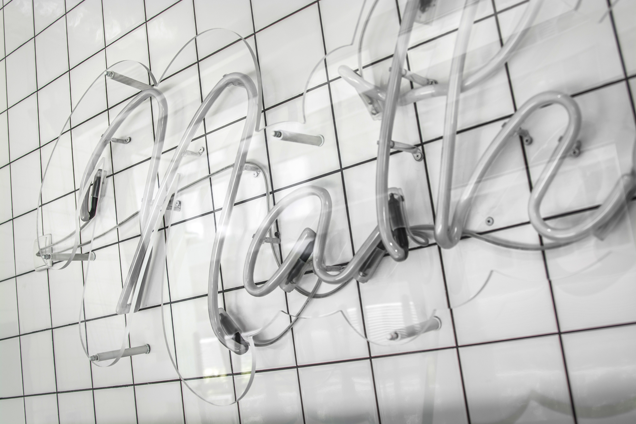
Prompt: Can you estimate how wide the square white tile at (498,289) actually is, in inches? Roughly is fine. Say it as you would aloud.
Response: four inches

